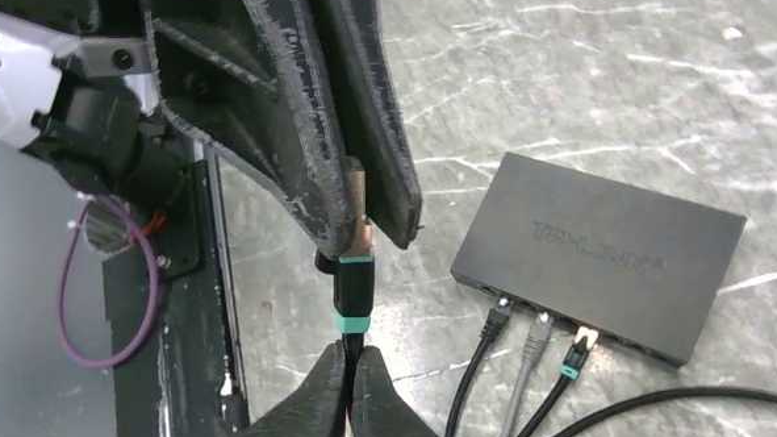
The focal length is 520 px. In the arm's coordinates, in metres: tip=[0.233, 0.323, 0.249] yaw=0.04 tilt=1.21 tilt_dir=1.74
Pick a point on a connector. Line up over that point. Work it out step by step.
Connector: pixel (588, 336)
Where the gripper would land: (477, 420)
Error right in the image: about 0.077 m
Error up in the image: about 0.050 m
Image right, in the arm's axes = (cos(yaw), sin(yaw)) = (cos(0.04), sin(0.04)) = (0.999, 0.040)
Image up, in the arm's axes = (-sin(yaw), cos(yaw)) = (-0.040, 0.999)
Move = error right * image right + error up * image up = 0.077 * (0.999, 0.040) + 0.050 * (-0.040, 0.999) = (0.075, 0.053) m
Goal = tip + move = (0.233, 0.323) + (0.075, 0.053) = (0.308, 0.376) m
Length of the move = sqrt(0.075^2 + 0.053^2) = 0.092 m
Lined up to begin with (within 0.02 m)? 0.092 >= 0.02, so no
